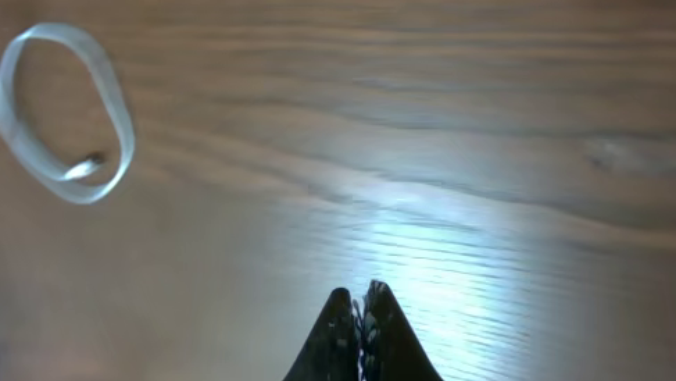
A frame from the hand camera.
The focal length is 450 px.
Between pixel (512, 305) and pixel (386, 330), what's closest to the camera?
Should be pixel (386, 330).
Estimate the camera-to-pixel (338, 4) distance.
193 mm or so.
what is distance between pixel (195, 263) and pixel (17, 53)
Somewhere around 178 mm.
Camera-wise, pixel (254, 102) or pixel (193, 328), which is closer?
Pretty sure it's pixel (254, 102).
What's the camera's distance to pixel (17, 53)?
It's about 289 mm away.
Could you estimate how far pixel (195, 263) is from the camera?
It's roughly 292 mm from the lens.
